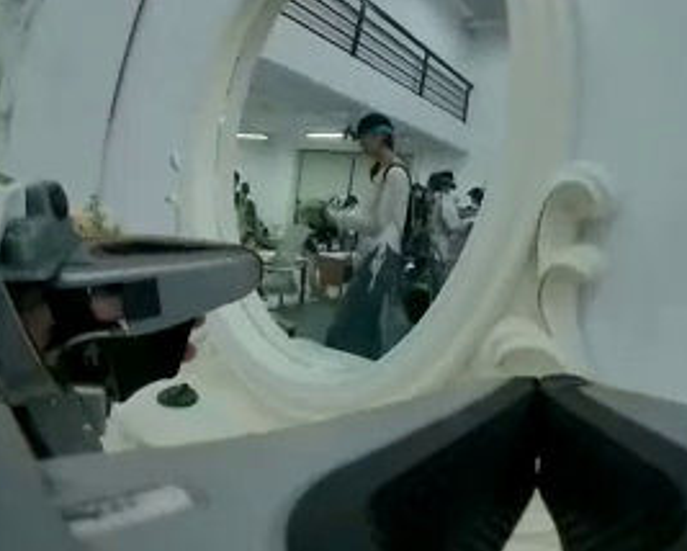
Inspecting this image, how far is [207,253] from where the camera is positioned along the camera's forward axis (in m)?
0.233

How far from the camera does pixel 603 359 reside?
26.8cm

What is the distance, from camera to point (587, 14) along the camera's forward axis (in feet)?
0.766

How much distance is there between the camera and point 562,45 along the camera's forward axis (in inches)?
9.14

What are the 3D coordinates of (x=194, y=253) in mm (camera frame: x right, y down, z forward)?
(-81, -10, 229)

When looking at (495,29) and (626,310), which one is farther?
(495,29)

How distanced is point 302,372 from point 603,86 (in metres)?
0.431

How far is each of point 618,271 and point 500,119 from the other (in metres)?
0.168

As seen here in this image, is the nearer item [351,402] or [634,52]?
[634,52]

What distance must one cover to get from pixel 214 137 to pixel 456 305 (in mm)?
464

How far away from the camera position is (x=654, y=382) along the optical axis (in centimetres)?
24.1

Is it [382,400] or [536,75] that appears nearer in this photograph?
[536,75]

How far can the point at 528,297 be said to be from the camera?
278 millimetres

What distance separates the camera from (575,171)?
0.773ft

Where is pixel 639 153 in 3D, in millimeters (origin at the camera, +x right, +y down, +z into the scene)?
(219, -88, 225)

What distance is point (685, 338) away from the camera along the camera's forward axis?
22.1 centimetres

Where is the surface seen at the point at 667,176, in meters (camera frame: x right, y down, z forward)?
(0.236, -0.067, 0.213)

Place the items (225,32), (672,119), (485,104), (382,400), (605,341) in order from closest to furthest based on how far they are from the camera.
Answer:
(672,119) < (605,341) < (485,104) < (382,400) < (225,32)

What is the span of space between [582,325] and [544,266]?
0.066m

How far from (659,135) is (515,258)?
15.5cm

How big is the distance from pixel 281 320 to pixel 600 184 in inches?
16.92

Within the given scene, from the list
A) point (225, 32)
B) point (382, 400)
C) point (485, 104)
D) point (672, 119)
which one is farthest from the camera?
point (225, 32)

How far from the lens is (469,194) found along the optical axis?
1.086 feet
